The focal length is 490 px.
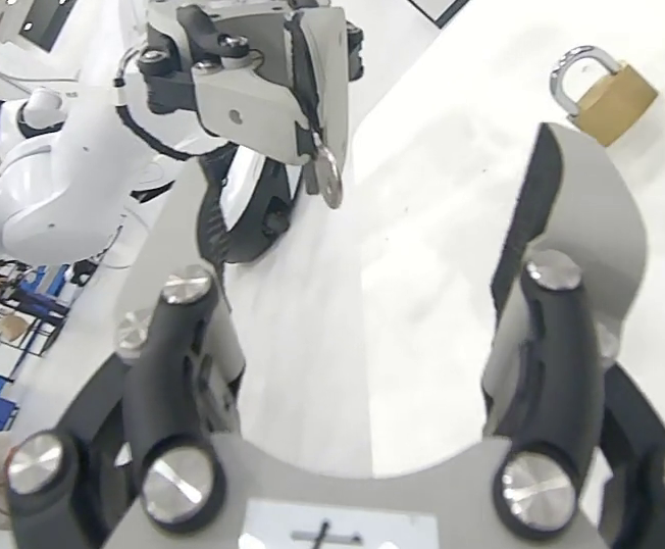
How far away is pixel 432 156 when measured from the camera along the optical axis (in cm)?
42.4

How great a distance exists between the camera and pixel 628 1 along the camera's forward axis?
288 mm

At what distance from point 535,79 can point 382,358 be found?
0.240 meters

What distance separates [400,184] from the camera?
456 millimetres

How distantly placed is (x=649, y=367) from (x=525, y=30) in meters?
0.290

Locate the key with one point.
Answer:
(326, 177)

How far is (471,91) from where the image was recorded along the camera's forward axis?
0.408m

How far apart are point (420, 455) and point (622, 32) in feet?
0.975

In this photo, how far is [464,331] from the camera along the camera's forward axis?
0.320 m

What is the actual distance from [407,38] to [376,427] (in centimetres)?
239.4

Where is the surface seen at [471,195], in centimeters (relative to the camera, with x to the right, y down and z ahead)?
(10.8, -5.9, 36.1)

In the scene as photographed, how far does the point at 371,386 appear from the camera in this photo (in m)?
0.381

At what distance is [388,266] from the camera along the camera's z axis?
1.382 ft

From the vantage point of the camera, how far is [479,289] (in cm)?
32.2

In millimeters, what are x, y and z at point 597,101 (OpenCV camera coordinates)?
(150, -94, 251)
